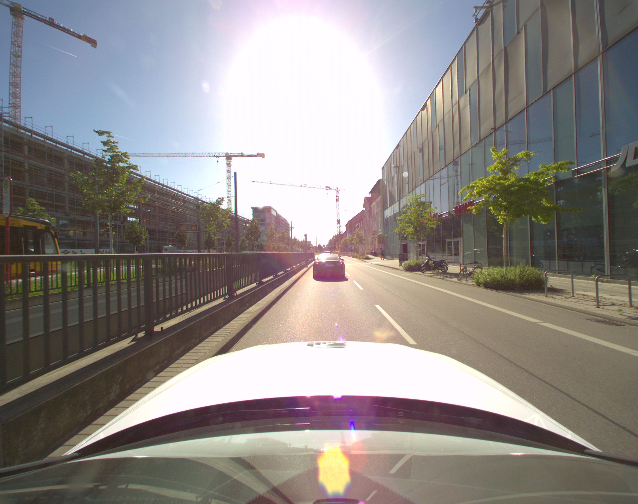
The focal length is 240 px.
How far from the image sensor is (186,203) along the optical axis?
76.8 m

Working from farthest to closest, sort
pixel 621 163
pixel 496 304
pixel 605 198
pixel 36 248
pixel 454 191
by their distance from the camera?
pixel 454 191
pixel 36 248
pixel 605 198
pixel 621 163
pixel 496 304

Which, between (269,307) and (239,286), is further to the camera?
(269,307)

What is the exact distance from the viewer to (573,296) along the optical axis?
7.70 metres

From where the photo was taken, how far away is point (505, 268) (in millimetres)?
10002

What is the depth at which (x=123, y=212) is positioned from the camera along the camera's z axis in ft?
34.7

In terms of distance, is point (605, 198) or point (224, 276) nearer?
point (224, 276)

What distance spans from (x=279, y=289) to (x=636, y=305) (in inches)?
400

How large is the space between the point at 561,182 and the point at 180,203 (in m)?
84.5

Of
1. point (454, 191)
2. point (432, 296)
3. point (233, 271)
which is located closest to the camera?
point (233, 271)

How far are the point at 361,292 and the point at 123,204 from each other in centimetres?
1104

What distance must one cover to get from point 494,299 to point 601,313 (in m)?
2.25

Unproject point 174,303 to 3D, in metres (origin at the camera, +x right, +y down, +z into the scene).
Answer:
(-2.12, 0.74, 3.41)

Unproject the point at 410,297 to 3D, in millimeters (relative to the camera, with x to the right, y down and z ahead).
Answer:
(2974, 1561, 8108)

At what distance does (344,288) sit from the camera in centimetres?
1007

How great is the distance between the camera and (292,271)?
13.9 meters

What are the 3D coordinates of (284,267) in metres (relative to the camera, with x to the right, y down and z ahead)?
(-2.01, 0.87, 12.38)

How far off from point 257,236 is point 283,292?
22.8m

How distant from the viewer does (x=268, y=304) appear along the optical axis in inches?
250

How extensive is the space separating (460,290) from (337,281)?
18.4ft

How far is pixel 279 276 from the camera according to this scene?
9852 millimetres

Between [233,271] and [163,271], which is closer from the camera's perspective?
[163,271]

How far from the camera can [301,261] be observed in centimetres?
2065
